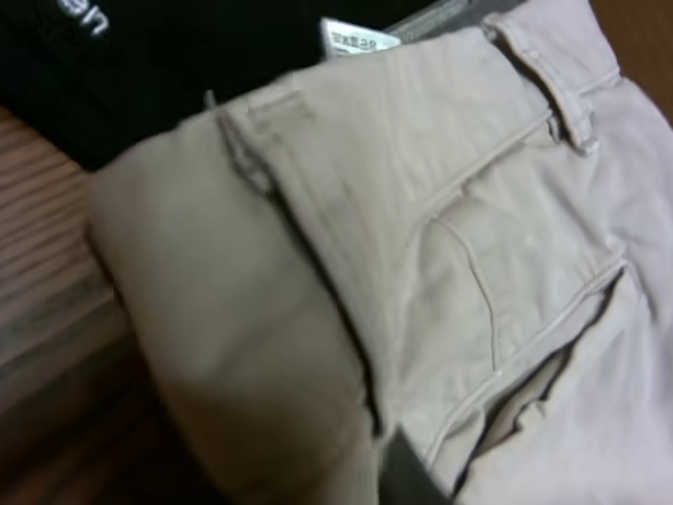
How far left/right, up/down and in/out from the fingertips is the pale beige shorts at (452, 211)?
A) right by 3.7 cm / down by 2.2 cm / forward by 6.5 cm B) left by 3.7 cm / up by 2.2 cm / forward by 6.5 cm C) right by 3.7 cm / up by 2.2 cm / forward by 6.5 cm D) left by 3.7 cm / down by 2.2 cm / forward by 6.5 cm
C) right by 3.7 cm / up by 2.2 cm / forward by 6.5 cm
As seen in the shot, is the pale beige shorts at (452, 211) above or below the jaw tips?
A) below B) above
B) above
